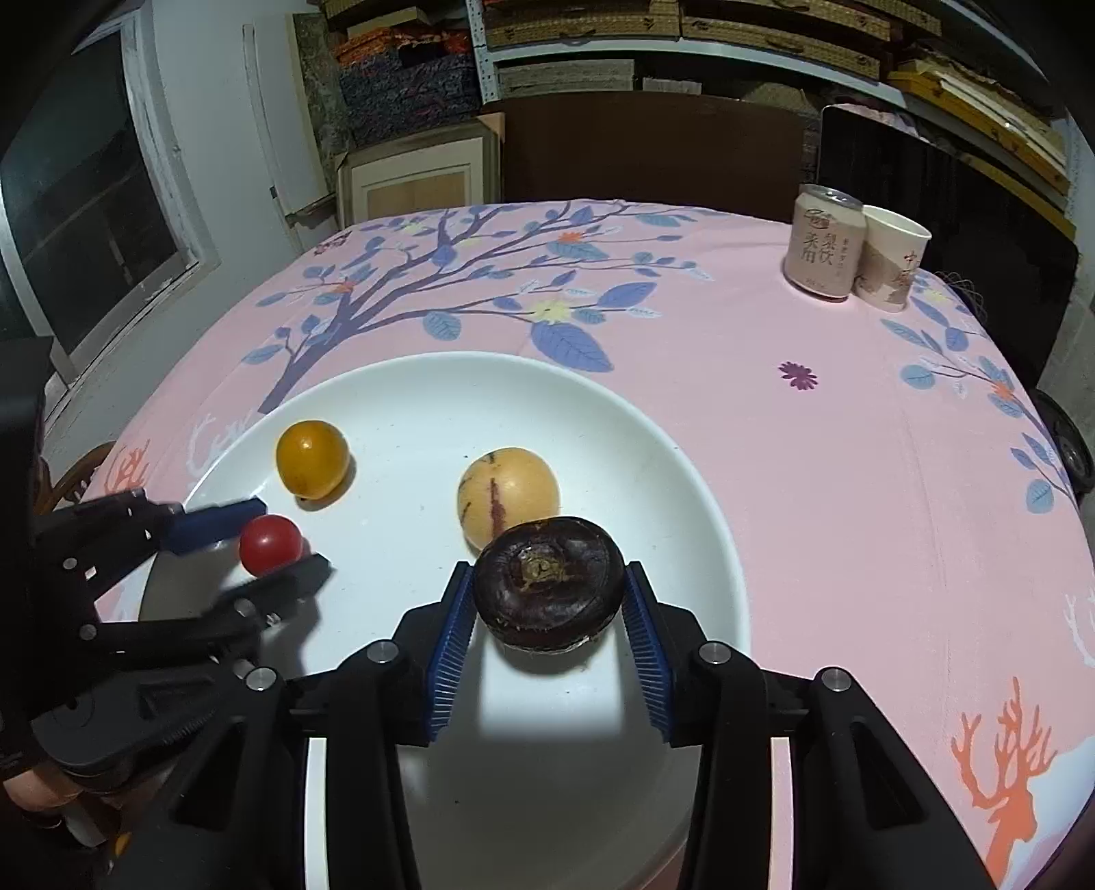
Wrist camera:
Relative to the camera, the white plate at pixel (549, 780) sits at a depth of 4.2 inches.
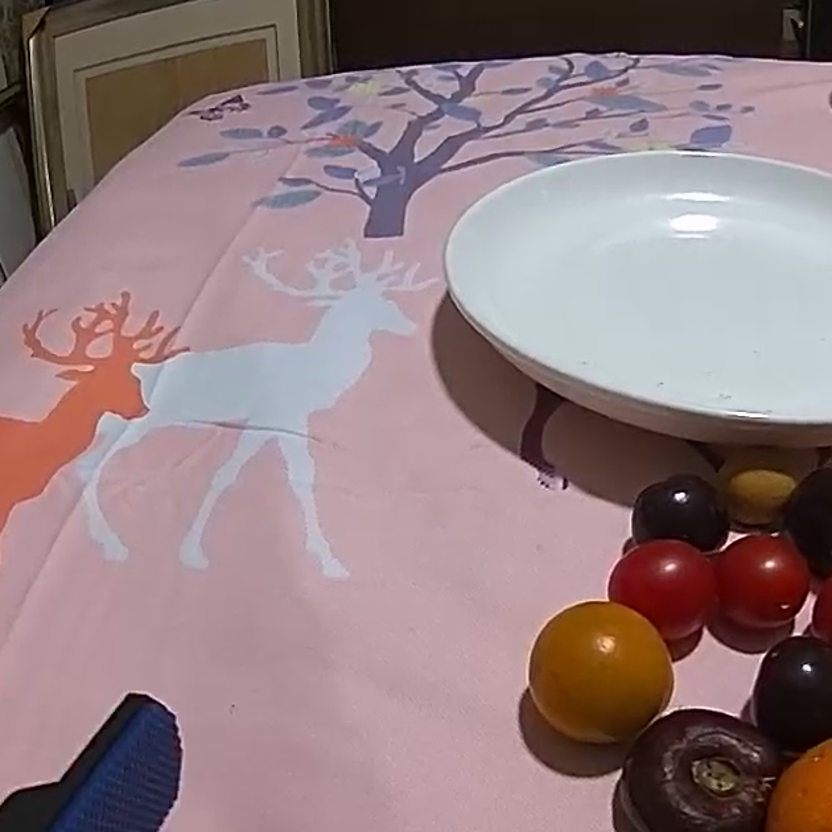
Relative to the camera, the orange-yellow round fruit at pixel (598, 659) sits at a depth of 8.0 inches.
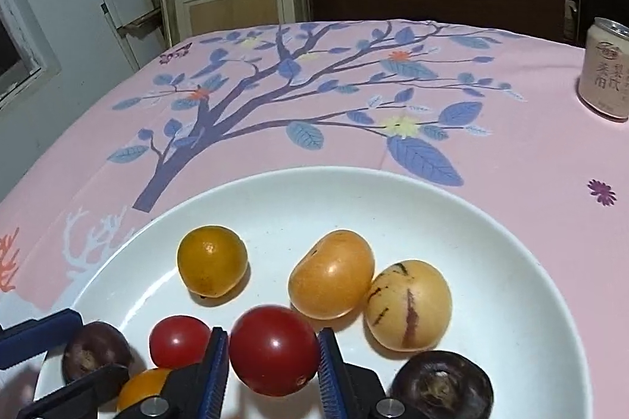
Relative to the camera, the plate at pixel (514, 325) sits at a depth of 5.4 inches.
